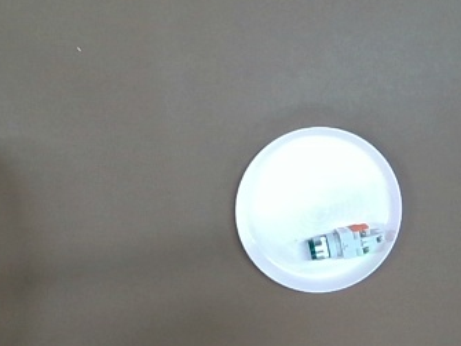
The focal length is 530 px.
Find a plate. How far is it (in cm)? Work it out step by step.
Pixel: (318, 181)
Opposite edges: (236, 209), (401, 209)
Span in pixels = 401 - 236 = 165 px
True span ~ 18.5 cm
Distance from the camera = focal length * true span / span in pixels = 530 * 18.5 / 165 = 59.4 cm
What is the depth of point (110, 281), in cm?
62.9
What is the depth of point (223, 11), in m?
0.58
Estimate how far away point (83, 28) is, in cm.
58.6
